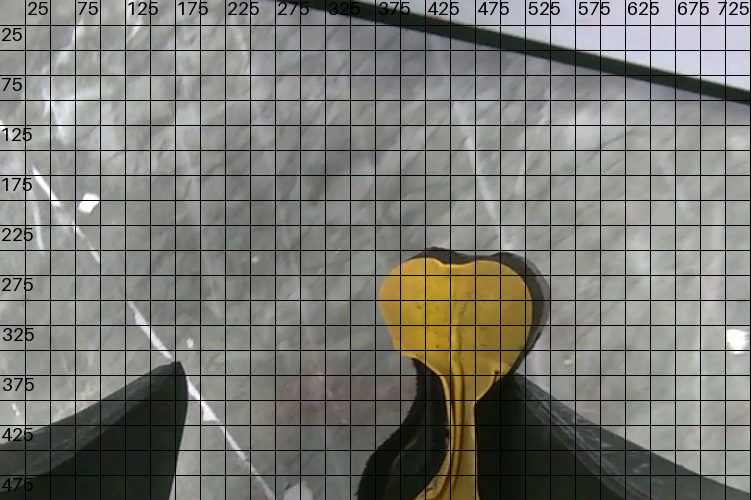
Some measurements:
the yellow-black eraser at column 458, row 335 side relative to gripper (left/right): right
